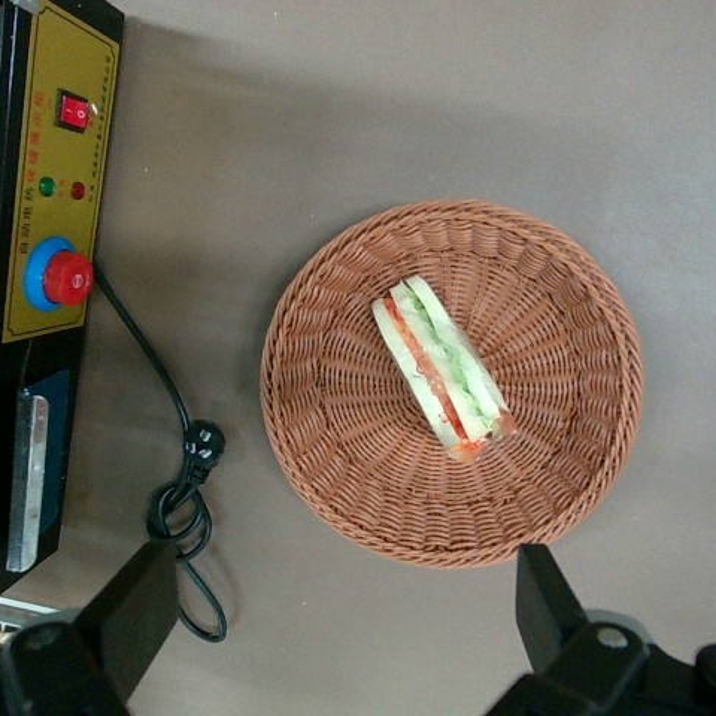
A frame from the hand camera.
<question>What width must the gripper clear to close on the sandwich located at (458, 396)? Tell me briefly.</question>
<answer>Maybe 5.0 cm.</answer>
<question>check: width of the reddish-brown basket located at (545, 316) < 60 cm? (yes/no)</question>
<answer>Yes.</answer>
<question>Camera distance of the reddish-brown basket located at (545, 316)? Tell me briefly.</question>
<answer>46.7 cm, roughly.</answer>
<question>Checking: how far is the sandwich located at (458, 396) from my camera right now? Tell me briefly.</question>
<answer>Somewhere near 38.6 cm.</answer>
